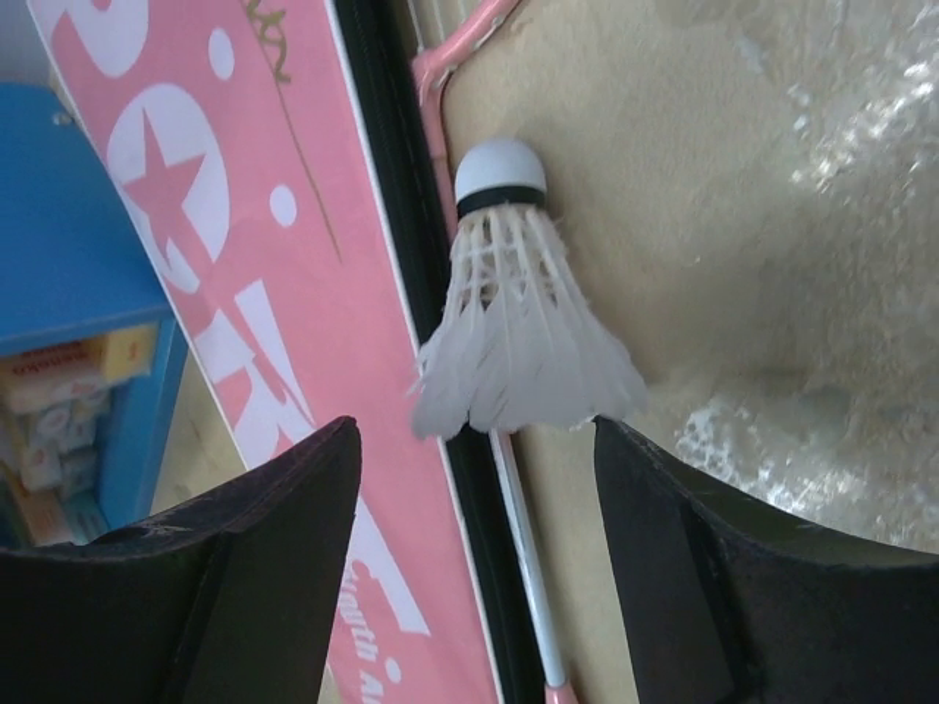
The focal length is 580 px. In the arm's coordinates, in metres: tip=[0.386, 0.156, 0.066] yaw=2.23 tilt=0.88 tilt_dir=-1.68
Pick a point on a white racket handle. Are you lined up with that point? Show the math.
White racket handle: pixel (514, 497)
Going straight down, the gripper lands at: (475, 430)
Offset right in the picture ~ -0.017 m (measured in the arm's xy plane; from this camera angle, the point appears right of the landing spot)
Offset up in the picture ~ -0.045 m
Picture right, in the arm's axes = (cos(yaw), sin(yaw)) = (cos(2.23), sin(2.23)) = (-0.612, 0.790)
Picture up, in the arm's axes = (-sin(yaw), cos(yaw)) = (-0.790, -0.612)
Move = offset right * picture right + offset up * picture up = -0.017 * (-0.612, 0.790) + (-0.045) * (-0.790, -0.612) = (0.046, 0.014) m
New position = tip + move = (0.386, 0.156) + (0.046, 0.014) = (0.432, 0.170) m
Length of the move = sqrt(0.046**2 + 0.014**2) = 0.048 m
Lined up (within 0.02 m)? 0.048 >= 0.02, so no
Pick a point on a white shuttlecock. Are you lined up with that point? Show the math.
White shuttlecock: pixel (520, 355)
Going straight down, the gripper lands at: (475, 430)
Offset right in the picture ~ 0.012 m
Offset up in the picture ~ 0.022 m
Picture right, in the arm's axes = (cos(yaw), sin(yaw)) = (cos(2.23), sin(2.23)) = (-0.612, 0.790)
Picture up, in the arm's axes = (-sin(yaw), cos(yaw)) = (-0.790, -0.612)
Move = offset right * picture right + offset up * picture up = 0.012 * (-0.612, 0.790) + 0.022 * (-0.790, -0.612) = (-0.025, -0.004) m
New position = tip + move = (0.386, 0.156) + (-0.025, -0.004) = (0.361, 0.152) m
Length of the move = sqrt((-0.025)**2 + (-0.004)**2) = 0.025 m
Lined up (within 0.02 m)? 0.025 >= 0.02, so no
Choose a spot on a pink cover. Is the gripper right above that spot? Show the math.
Pink cover: pixel (216, 109)
Going straight down, the gripper lands at: (475, 430)
Offset right in the picture ~ -0.152 m
Offset up in the picture ~ 0.089 m
Picture right, in the arm's axes = (cos(yaw), sin(yaw)) = (cos(2.23), sin(2.23)) = (-0.612, 0.790)
Picture up, in the arm's axes = (-sin(yaw), cos(yaw)) = (-0.790, -0.612)
Move = offset right * picture right + offset up * picture up = -0.152 * (-0.612, 0.790) + 0.089 * (-0.790, -0.612) = (0.023, -0.175) m
New position = tip + move = (0.386, 0.156) + (0.023, -0.175) = (0.409, -0.019) m
Length of the move = sqrt(0.023**2 + (-0.175)**2) = 0.177 m
Lined up (within 0.02 m)? 0.177 >= 0.02, so no
